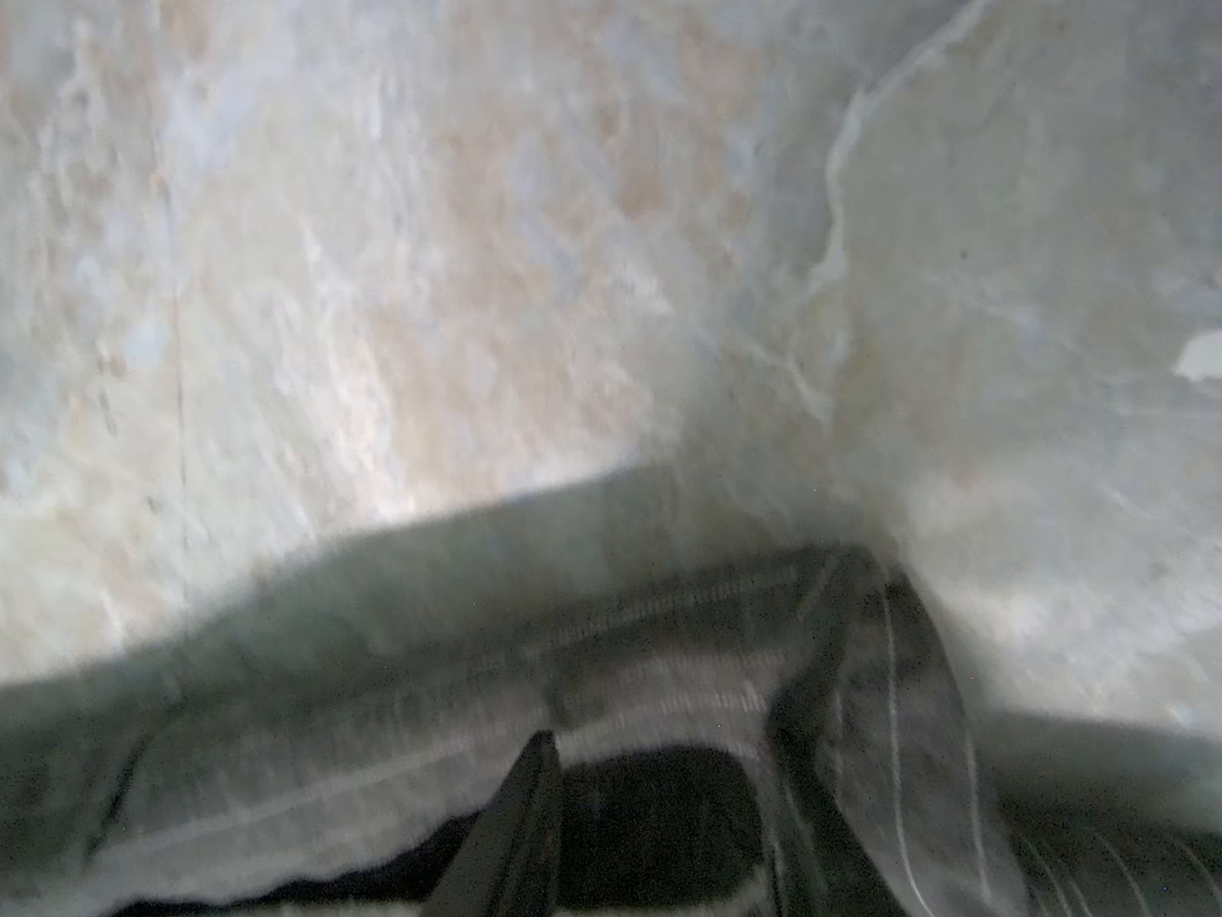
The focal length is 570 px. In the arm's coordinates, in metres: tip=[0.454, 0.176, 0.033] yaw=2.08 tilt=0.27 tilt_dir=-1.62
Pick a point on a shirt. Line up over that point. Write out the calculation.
Shirt: at (658, 667)
Where the gripper would land: (655, 730)
Error right in the picture ≈ 0.001 m
Error up in the picture ≈ 0.012 m
Picture right, in the arm's axes = (cos(yaw), sin(yaw)) = (cos(2.08), sin(2.08)) = (-0.487, 0.873)
Picture up, in the arm's axes = (-sin(yaw), cos(yaw)) = (-0.873, -0.487)
Move = error right × picture right + error up × picture up = 0.001 × (-0.487, 0.873) + 0.012 × (-0.873, -0.487) = (-0.011, -0.005) m
New position = tip + move = (0.454, 0.176) + (-0.011, -0.005) = (0.443, 0.171) m
Distance to move = √((-0.011)² + (-0.005)²) = 0.012 m
Lined up before moving (within 0.02 m)? 0.012 < 0.02, so yes
